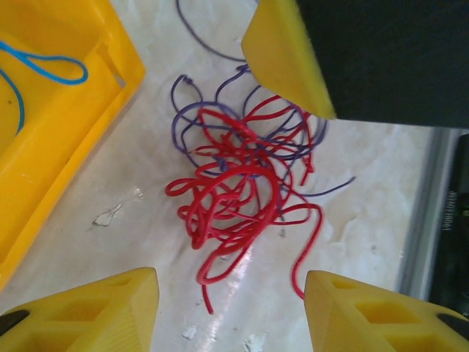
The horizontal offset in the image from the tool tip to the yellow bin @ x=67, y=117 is 6.7cm left.
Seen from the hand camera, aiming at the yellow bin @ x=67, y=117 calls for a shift up.
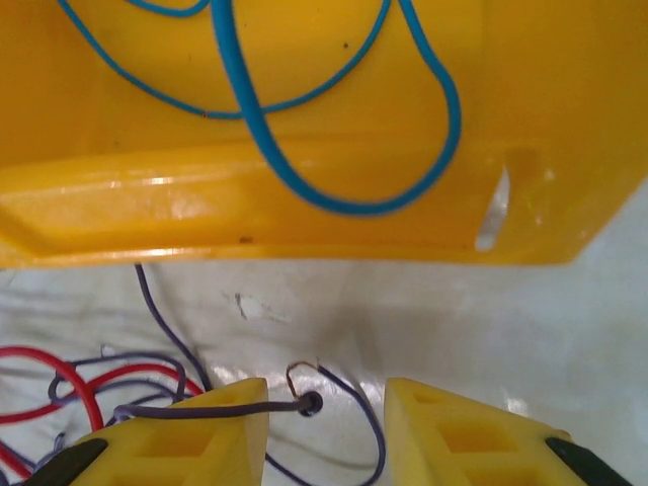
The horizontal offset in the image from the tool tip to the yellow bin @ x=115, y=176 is 3.6cm left.
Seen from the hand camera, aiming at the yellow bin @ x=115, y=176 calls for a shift up.
